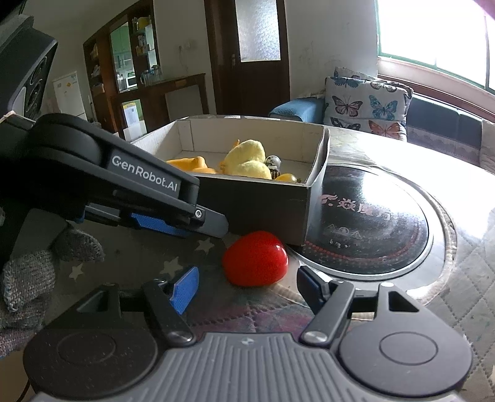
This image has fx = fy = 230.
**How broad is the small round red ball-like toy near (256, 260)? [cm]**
About 5.5 cm

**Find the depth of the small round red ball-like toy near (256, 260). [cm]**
About 18.5 cm

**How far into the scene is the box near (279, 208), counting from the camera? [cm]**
About 20.6 cm

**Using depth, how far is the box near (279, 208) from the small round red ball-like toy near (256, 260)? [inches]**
About 2.0 in

